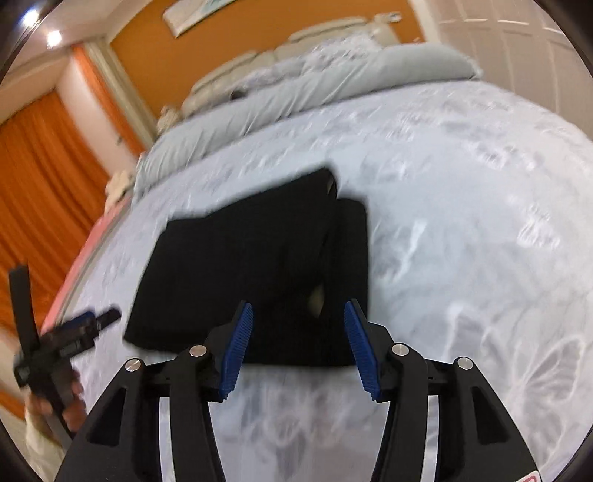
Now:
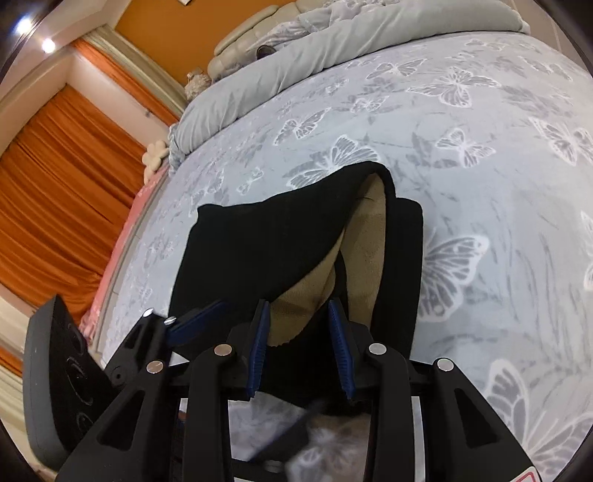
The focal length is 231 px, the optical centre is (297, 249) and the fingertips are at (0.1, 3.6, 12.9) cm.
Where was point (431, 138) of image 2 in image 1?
[377, 163]
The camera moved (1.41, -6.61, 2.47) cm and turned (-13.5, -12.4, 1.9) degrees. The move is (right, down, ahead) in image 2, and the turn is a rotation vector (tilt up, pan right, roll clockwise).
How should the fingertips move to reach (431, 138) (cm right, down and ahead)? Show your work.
Same point in image 1: (377, 163)
Lens distortion: too large to triangulate
Depth ≈ 22.0 cm
Right of the camera ≈ 16.1 cm
Down from the camera ≈ -13.5 cm
Offset = (right, down, depth) − fingertips = (16.1, -13.5, 22.0) − (0.1, 3.6, 12.9) = (16.0, -17.1, 9.1) cm
Between the fingers? no
